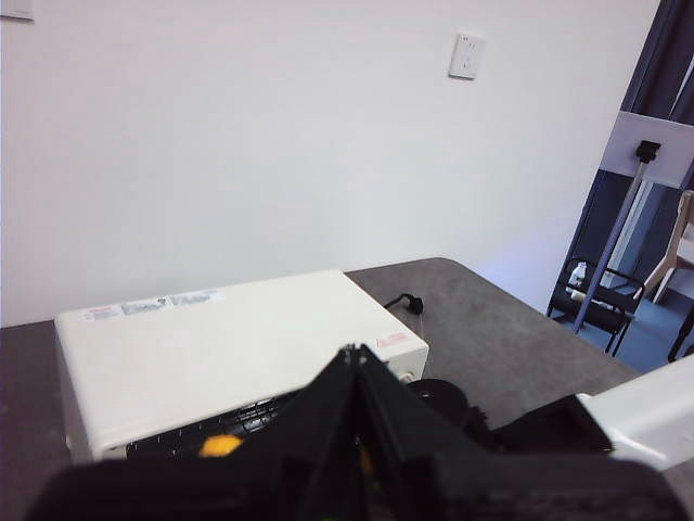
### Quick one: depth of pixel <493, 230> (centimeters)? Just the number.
142

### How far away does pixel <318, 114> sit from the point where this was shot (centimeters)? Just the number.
93

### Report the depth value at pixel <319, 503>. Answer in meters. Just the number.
0.08

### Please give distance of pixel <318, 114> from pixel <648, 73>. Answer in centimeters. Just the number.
195

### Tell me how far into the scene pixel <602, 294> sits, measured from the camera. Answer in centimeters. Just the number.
205

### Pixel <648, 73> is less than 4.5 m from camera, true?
yes

